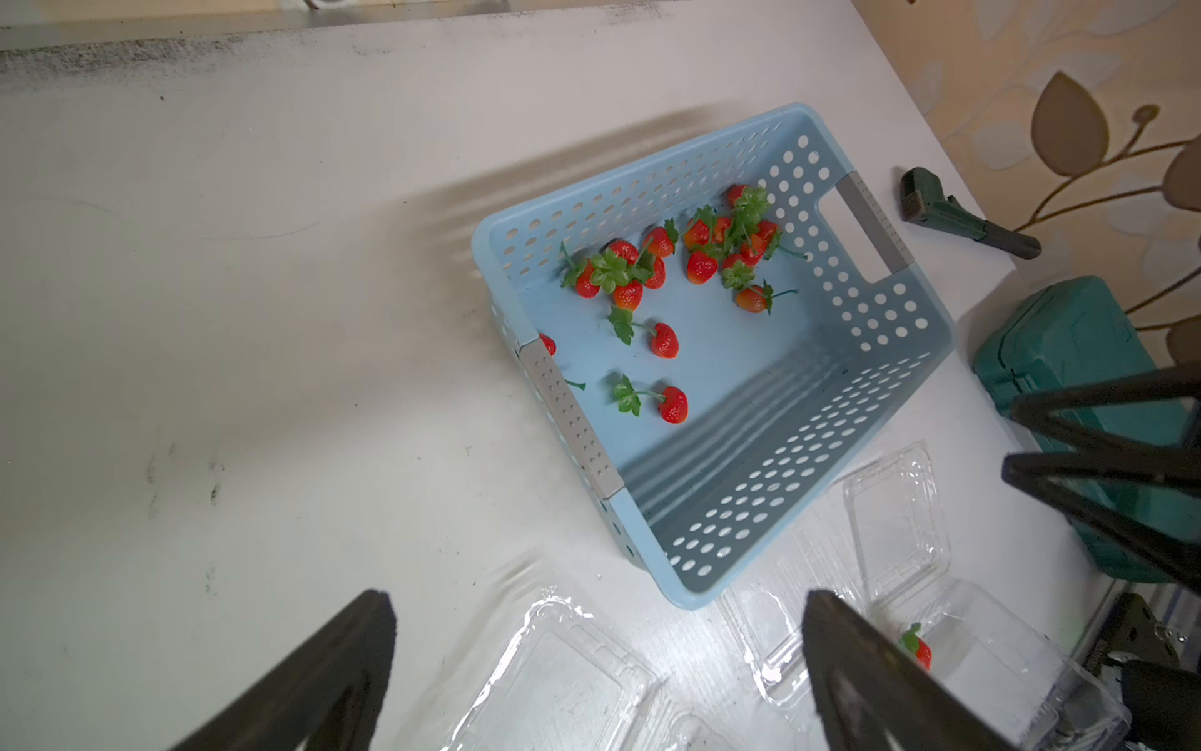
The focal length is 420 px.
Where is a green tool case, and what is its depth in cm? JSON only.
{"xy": [1069, 340], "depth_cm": 40.4}
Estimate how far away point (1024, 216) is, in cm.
54.0
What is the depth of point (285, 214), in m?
0.267
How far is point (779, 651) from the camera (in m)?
0.290
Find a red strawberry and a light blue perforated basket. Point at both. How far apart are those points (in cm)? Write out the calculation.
Red strawberry: pixel (627, 295), depth ≈ 30.5 cm
Light blue perforated basket: pixel (794, 382), depth ≈ 35.4 cm
Difference across the image ≈ 15.6 cm
Depth difference = 35.4 − 30.5 = 4.9 cm
Distance = √(difference across the image² + depth difference²) = √(15.6² + 4.9²) = 16.4 cm
